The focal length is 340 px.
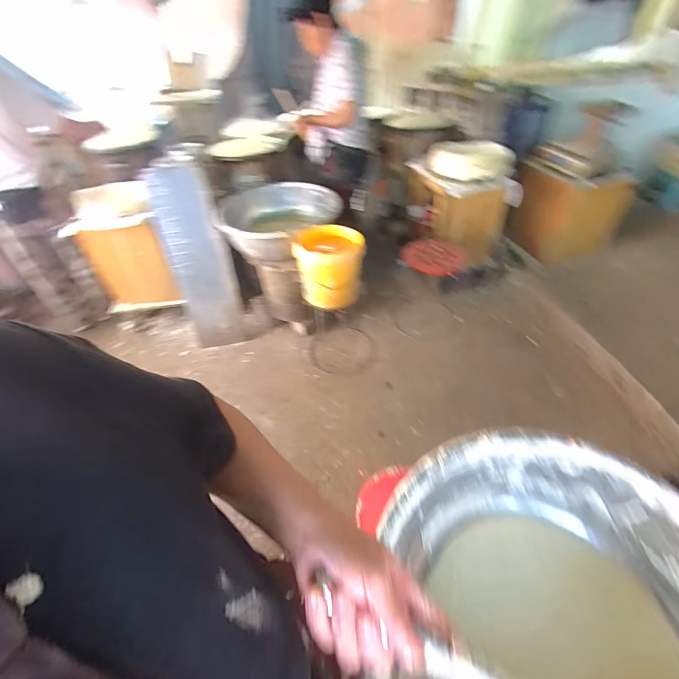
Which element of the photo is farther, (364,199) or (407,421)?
(364,199)

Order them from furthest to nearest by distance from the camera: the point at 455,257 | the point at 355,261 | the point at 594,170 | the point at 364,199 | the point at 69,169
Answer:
the point at 364,199
the point at 69,169
the point at 594,170
the point at 455,257
the point at 355,261

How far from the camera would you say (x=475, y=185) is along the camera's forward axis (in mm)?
1674

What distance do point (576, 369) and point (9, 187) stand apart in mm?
2775

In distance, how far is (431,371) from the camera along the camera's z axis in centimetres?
165.5

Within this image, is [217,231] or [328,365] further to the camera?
[328,365]

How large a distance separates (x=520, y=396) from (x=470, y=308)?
688 millimetres

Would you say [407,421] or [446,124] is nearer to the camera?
[407,421]

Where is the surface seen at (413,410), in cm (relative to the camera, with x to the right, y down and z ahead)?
(33.4, 32.4, 152.2)

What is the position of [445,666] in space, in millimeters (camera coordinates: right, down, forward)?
(76, 233, 239)

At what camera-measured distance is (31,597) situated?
0.14 m

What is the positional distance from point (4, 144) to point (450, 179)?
2.01 metres

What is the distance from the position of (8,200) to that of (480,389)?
7.658ft

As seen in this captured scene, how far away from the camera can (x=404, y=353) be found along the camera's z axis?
1.76 metres

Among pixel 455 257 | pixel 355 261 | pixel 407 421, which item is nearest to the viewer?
pixel 355 261

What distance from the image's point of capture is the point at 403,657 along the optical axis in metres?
0.22

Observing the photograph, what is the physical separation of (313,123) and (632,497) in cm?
182.0

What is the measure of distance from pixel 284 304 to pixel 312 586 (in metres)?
1.65

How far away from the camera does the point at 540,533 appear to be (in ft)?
2.20

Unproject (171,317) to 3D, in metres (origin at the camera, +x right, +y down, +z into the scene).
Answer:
(-1.012, -0.132, 2.019)

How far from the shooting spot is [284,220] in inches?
67.88

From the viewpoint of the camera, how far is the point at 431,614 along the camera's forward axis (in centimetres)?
25.5

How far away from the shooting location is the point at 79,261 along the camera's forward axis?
1752 mm
